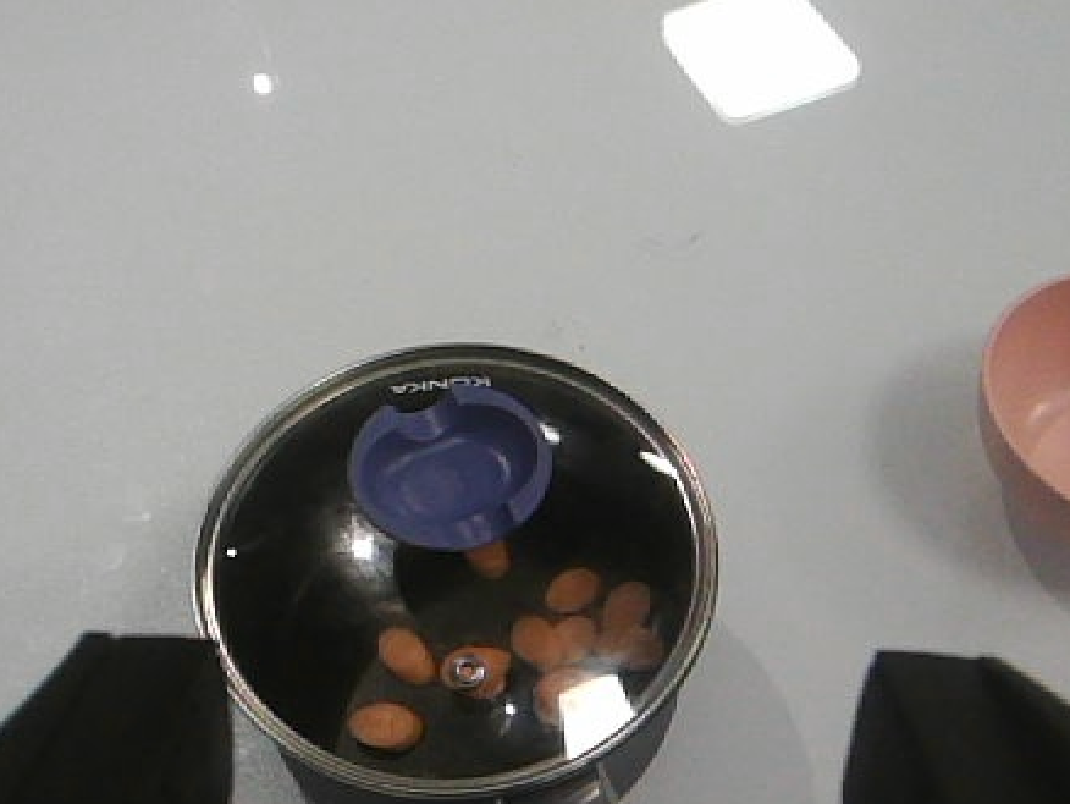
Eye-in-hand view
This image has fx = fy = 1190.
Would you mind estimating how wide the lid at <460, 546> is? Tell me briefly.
The true width of the lid at <460, 546> is 169 millimeters.
